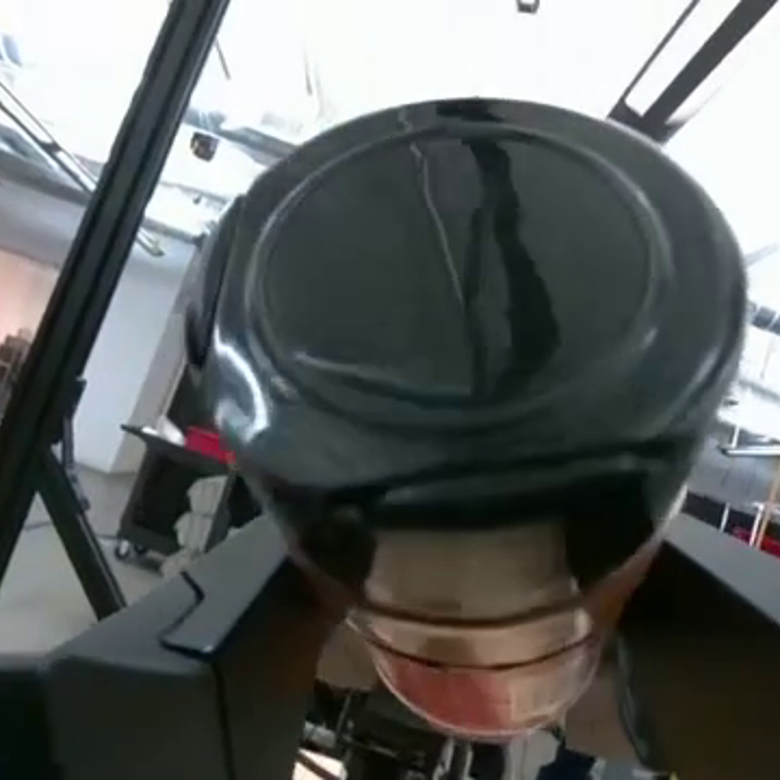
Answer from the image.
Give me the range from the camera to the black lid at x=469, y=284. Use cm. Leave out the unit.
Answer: 6.5
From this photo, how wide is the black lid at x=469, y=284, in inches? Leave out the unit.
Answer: 2.0
